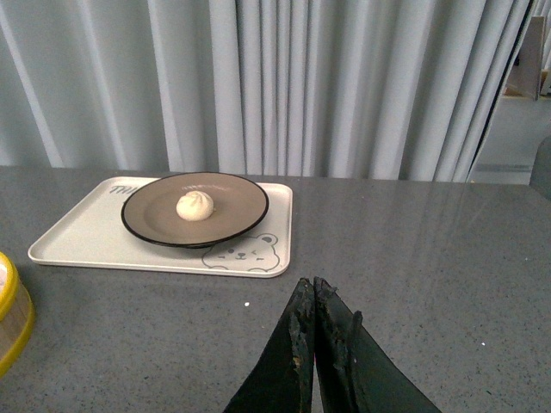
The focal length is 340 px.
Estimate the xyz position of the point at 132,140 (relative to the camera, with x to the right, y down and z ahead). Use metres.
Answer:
(-0.302, -0.148, 0.719)

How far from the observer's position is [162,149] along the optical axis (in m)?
0.752

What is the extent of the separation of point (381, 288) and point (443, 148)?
39.0 cm

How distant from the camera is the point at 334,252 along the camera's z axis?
50.8cm

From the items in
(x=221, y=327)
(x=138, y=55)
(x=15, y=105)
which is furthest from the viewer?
(x=15, y=105)

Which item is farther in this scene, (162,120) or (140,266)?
(162,120)

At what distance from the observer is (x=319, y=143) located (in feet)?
2.342

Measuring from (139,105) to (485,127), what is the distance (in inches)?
27.05

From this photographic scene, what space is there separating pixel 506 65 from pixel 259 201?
49.2 cm

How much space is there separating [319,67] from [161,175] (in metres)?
0.387

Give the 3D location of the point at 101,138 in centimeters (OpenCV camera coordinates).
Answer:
(-38.0, -15.7, 74.3)

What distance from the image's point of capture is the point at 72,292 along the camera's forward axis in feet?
1.398

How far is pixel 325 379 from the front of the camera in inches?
3.11

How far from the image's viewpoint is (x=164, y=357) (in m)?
0.347

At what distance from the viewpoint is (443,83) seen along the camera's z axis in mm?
616

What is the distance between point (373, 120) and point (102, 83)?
0.531m

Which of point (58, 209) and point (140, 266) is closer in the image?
point (140, 266)

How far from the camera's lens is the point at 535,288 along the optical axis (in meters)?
0.449

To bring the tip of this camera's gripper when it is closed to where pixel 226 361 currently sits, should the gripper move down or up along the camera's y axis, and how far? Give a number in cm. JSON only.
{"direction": "down", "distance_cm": 12.8}

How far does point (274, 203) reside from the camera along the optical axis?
2.064 feet

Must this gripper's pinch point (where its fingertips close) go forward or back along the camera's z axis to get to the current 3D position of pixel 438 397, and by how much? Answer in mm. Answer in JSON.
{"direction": "forward", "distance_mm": 217}

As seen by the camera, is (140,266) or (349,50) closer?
(140,266)

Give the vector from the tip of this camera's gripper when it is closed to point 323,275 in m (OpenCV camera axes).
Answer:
(0.056, 0.065, 0.361)

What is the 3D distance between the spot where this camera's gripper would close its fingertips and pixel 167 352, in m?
0.305

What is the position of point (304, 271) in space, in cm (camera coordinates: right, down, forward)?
(3.9, 8.3, 46.8)

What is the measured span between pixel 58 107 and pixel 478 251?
81.6cm

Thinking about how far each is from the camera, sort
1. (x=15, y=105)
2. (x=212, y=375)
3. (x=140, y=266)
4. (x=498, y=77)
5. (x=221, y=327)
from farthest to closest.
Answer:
(x=15, y=105) > (x=498, y=77) > (x=140, y=266) > (x=221, y=327) > (x=212, y=375)
